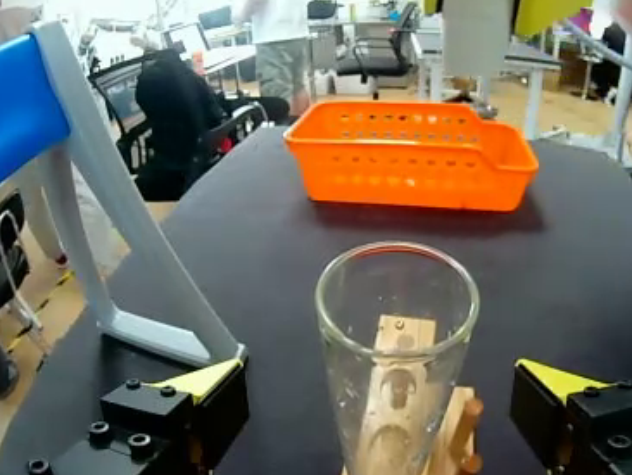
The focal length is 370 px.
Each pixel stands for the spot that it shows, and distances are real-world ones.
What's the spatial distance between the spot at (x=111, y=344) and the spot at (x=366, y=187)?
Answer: 330 mm
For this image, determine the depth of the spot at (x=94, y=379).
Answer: 279 mm
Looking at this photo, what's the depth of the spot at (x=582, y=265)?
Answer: 311 mm
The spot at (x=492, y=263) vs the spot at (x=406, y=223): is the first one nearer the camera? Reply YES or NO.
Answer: YES
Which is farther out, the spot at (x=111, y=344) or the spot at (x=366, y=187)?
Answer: the spot at (x=366, y=187)
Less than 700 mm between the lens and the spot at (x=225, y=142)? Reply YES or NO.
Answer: NO
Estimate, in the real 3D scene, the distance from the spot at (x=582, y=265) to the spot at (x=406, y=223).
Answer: 204 mm
